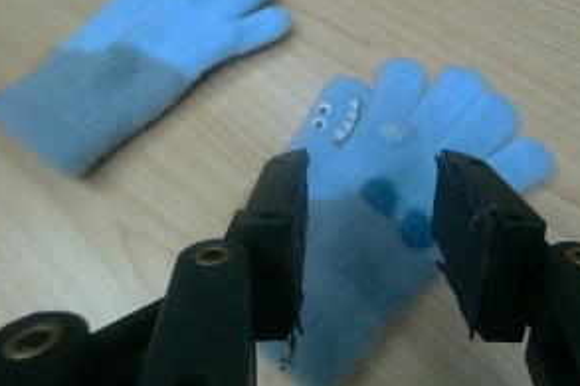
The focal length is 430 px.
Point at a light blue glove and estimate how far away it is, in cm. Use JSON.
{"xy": [177, 24], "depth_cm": 19.6}
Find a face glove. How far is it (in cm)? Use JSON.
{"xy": [375, 133], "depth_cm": 17.1}
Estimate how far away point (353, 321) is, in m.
0.138
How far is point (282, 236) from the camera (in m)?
0.075
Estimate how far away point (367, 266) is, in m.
0.146
